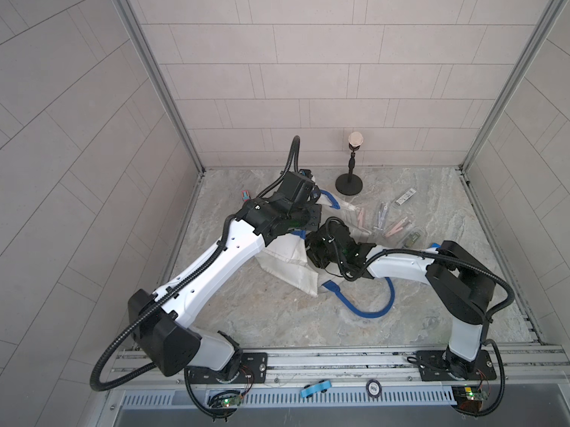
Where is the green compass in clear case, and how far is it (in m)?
(412, 239), 0.981 m
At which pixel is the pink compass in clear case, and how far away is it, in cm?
(395, 229), 101.6 cm
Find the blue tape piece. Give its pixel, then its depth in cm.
(325, 384), 69.8 cm
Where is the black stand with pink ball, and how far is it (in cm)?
(350, 183), 115.2 cm
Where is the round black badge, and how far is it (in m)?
(373, 387), 0.712 m
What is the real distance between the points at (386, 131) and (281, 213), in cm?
74.7
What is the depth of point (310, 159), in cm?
123.5
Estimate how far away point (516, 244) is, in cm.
93.7
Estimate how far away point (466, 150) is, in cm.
119.8
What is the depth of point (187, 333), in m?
0.419
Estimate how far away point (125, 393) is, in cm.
69.9
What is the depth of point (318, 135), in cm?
113.4
